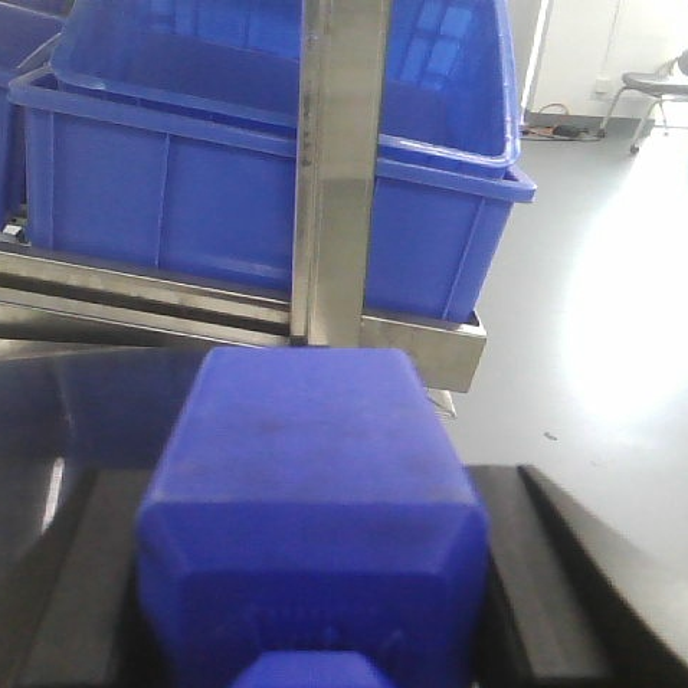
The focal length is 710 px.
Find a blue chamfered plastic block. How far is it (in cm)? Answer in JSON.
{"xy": [315, 477], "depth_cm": 8.7}
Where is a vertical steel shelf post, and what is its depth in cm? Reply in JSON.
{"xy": [337, 173], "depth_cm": 57.7}
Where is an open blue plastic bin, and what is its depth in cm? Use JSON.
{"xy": [180, 202], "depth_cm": 66.5}
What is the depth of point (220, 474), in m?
0.09
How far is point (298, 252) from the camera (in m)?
0.61
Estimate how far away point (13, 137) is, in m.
0.70
